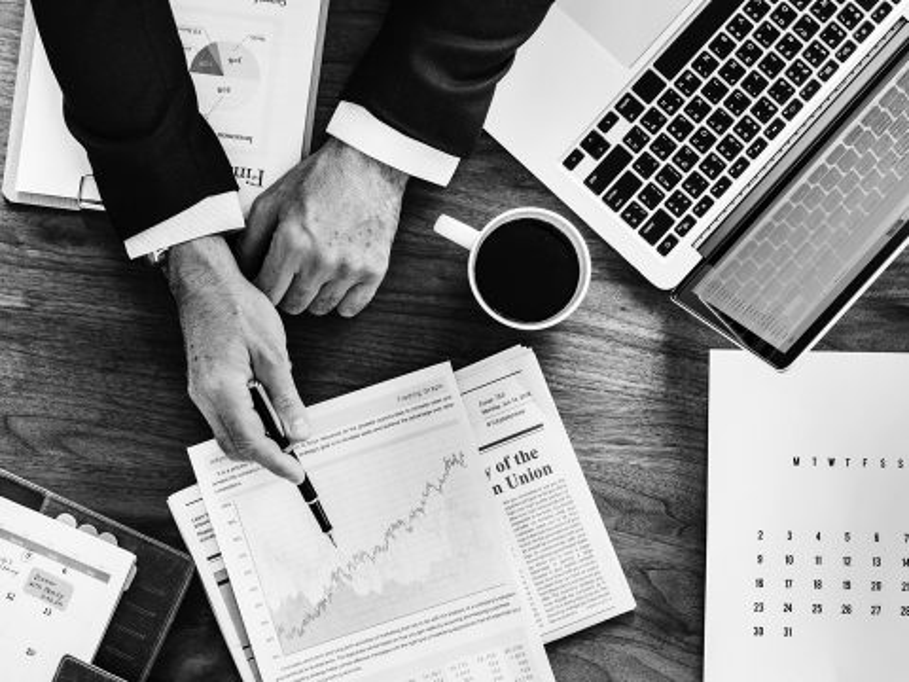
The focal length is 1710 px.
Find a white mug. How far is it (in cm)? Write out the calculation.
Location: (508, 216)
Edge pixels: (436, 222), (588, 288)
Span in pixels = √((588 - 436)² + (288 - 222)²) = 166 px
True span ≈ 11.9 cm
Distance = focal length × true span / span in pixels = 1710 × 11.9 / 166 = 122.6 cm
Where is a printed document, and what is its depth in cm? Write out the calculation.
Location: (544, 495)
Edge pixels: (491, 358), (589, 624)
Span in pixels = √((589 - 491)² + (624 - 358)²) = 283 px
True span ≈ 21.0 cm
Distance = focal length × true span / span in pixels = 1710 × 21.0 / 283 = 126.9 cm
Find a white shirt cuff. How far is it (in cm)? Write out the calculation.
Location: (391, 144)
Edge pixels: (332, 116), (451, 175)
Span in pixels = √((451 - 332)² + (175 - 116)²) = 133 px
True span ≈ 9.6 cm
Distance = focal length × true span / span in pixels = 1710 × 9.6 / 133 = 123.4 cm
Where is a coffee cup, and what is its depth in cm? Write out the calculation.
Location: (523, 266)
Edge pixels: (436, 220), (584, 296)
Span in pixels = √((584 - 436)² + (296 - 220)²) = 166 px
True span ≈ 12.0 cm
Distance = focal length × true span / span in pixels = 1710 × 12.0 / 166 = 123.6 cm
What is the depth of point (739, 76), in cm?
123.9
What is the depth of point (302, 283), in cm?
124.2
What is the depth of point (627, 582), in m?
1.268
